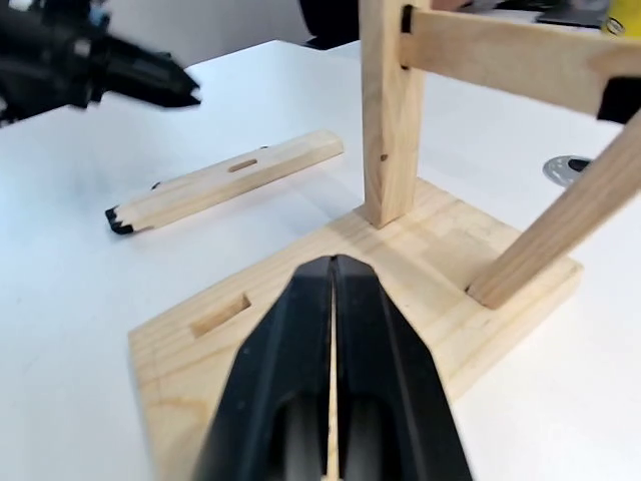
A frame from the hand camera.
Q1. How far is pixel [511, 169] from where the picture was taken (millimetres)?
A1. 293 millimetres

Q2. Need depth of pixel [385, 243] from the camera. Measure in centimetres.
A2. 21.0 centimetres

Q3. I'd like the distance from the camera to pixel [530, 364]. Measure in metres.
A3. 0.164 metres

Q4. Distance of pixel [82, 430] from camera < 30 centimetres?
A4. Yes

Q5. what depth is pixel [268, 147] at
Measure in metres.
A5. 0.336 metres

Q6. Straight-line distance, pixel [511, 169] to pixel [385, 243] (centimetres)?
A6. 17.6 centimetres

